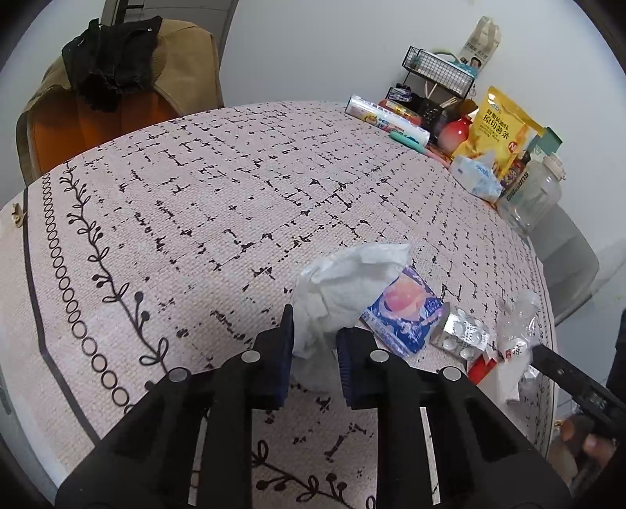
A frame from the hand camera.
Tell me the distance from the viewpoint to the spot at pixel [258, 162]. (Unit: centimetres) 23.3
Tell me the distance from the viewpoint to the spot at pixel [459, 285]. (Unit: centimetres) 21.2
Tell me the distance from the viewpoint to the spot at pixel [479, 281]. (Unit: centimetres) 23.2
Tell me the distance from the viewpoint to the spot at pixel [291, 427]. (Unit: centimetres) 9.7
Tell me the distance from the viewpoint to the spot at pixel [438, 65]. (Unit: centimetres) 56.0
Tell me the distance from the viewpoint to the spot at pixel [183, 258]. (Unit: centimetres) 13.9
